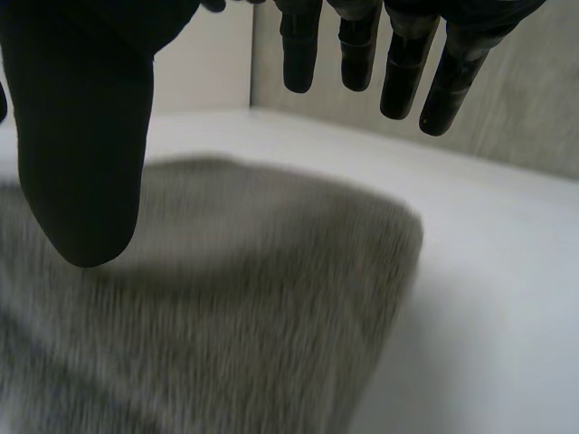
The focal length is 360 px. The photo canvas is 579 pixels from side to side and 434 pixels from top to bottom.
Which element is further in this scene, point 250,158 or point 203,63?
point 203,63

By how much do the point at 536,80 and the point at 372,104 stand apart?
27.7 cm

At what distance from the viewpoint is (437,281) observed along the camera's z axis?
0.842 ft

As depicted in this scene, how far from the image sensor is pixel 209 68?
0.811 metres

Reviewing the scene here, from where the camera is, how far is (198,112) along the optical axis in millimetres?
818

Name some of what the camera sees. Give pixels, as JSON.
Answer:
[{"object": "towel", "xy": [235, 307]}]

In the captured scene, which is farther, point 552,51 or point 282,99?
point 282,99

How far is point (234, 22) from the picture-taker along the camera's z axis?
32.12 inches

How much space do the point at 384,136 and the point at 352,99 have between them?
10.5 cm

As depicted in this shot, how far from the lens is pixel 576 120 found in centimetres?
51.1

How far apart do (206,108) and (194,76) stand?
0.077 meters

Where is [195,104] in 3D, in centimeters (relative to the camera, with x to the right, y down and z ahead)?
(-20.8, -25.2, 81.8)

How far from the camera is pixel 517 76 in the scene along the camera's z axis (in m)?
0.544

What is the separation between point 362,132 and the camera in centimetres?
73.7

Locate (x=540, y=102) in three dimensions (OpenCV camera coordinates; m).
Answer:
(0.385, -0.169, 0.534)

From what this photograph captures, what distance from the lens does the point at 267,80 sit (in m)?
0.888

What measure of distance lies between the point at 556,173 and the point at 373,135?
0.312m
